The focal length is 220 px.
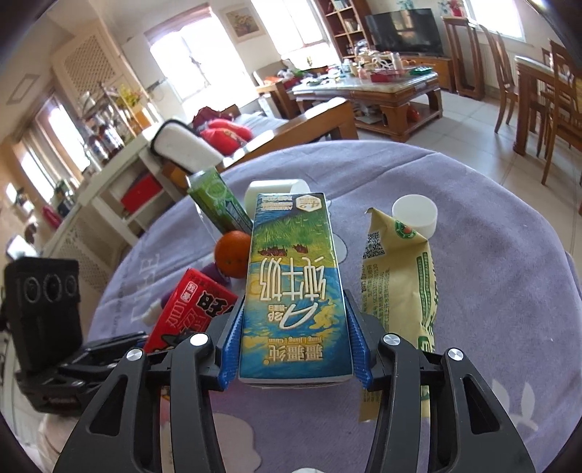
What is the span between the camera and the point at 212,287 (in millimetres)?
128

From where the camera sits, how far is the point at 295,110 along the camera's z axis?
8.167 ft

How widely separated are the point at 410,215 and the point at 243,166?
258mm

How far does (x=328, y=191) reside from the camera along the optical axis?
218 mm

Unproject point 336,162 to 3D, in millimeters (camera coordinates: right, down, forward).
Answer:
(51, -93, 243)

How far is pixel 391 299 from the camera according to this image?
10.8 centimetres

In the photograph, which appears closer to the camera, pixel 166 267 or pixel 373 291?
pixel 373 291

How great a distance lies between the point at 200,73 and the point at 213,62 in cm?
26.3

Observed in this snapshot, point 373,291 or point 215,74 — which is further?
point 215,74

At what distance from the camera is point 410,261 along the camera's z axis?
113 millimetres

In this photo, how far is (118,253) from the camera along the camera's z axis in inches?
84.23

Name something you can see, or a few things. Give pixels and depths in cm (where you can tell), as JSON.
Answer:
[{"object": "purple flowered tablecloth", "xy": [491, 272]}, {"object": "blue-green milk carton", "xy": [291, 255], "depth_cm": 12.0}, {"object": "red carton", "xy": [189, 309], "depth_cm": 12.2}, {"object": "yellow wrapper", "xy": [399, 276], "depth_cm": 11.2}]

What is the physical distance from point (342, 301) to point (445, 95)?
3.143 meters

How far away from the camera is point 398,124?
4.556 ft

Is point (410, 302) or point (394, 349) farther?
point (410, 302)

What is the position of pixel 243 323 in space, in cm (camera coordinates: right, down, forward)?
(-2.2, 3.6, 9.7)

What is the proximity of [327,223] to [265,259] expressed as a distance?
4.4 centimetres

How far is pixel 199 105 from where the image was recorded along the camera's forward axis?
2678mm
